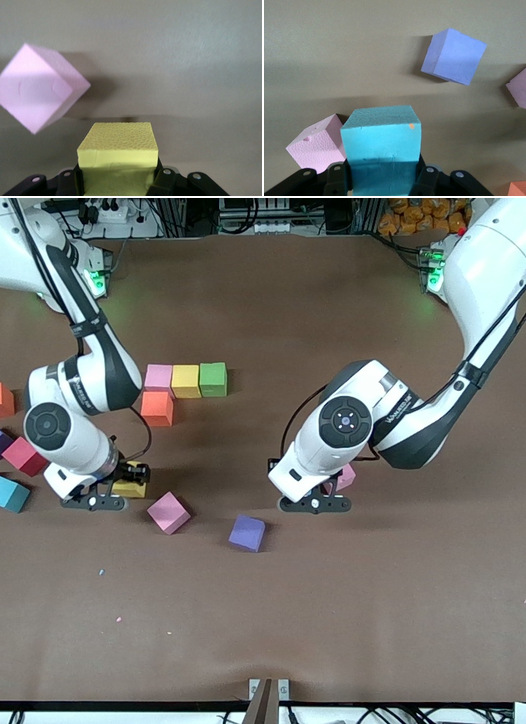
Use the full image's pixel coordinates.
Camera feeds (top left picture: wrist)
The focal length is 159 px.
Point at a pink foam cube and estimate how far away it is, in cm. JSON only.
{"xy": [39, 88], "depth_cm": 14.8}
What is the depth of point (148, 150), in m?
0.11
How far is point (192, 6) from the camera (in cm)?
18.2
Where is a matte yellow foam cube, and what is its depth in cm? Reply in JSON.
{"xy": [117, 149], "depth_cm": 11.6}
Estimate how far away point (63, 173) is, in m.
0.11
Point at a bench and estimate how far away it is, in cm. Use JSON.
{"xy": [184, 62], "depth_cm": 19.4}
